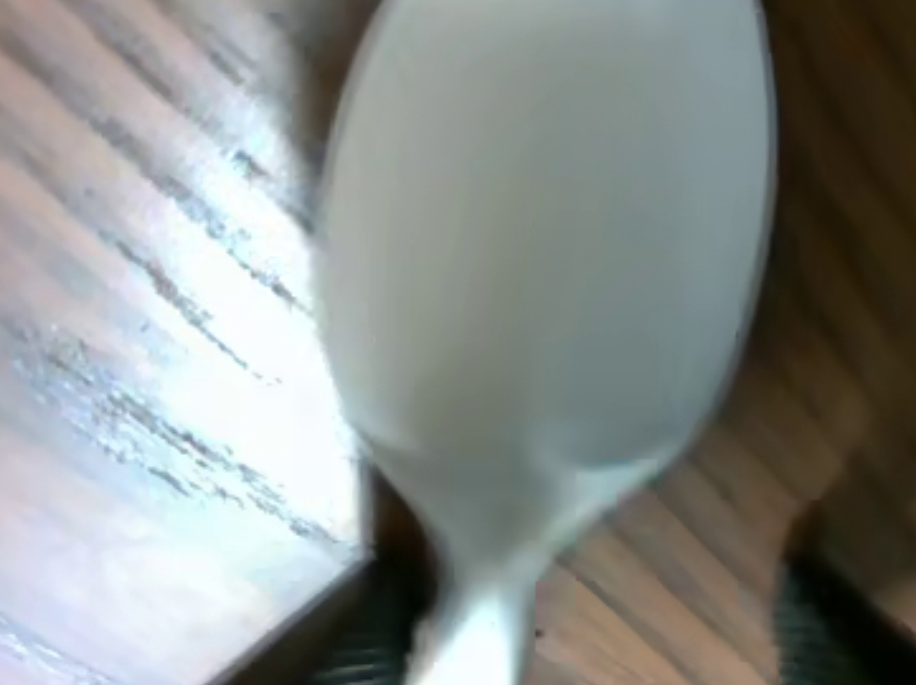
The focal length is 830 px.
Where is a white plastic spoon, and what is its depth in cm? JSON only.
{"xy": [551, 158], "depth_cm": 6.3}
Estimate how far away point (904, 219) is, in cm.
7.1
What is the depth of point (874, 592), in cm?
9.4
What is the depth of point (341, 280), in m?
0.071
